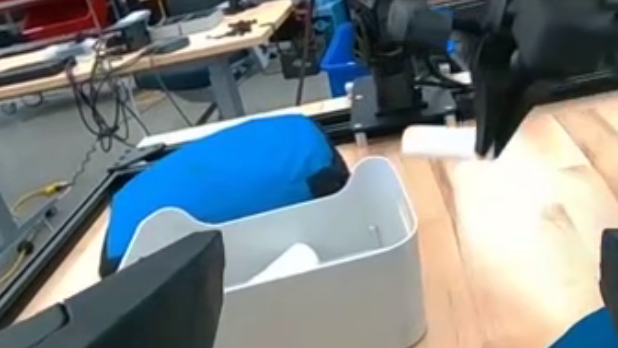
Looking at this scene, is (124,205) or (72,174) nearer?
(124,205)

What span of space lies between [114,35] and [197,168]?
1807 millimetres

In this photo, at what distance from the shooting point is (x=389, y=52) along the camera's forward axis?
0.682m

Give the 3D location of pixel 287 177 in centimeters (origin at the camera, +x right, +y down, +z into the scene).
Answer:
(-1.8, 0.3, 54.6)

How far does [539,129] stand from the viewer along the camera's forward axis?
0.636m

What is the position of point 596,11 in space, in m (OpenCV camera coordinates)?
(0.163, -0.091, 0.320)

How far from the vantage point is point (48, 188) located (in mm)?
3248

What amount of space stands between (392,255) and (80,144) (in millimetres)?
3717

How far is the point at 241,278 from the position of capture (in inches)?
20.22

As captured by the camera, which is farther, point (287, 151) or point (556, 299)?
point (287, 151)

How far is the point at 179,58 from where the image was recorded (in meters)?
2.014

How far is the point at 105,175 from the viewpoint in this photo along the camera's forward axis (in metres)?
0.786

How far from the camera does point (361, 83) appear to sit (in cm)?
83.0

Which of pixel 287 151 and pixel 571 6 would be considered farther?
pixel 287 151

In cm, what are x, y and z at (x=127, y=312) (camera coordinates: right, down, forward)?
(-2.2, 1.7, 7.5)

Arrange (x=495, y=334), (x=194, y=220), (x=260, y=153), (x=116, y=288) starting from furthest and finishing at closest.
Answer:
(x=260, y=153)
(x=194, y=220)
(x=495, y=334)
(x=116, y=288)

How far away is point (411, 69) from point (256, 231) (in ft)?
1.026

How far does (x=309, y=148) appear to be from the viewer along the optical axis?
56.8cm

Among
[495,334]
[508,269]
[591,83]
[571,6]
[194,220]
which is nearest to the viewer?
[571,6]

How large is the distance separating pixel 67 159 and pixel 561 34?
11.816 ft

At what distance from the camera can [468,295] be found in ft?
1.405

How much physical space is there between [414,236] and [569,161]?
28.4cm

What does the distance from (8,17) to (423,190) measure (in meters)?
4.442
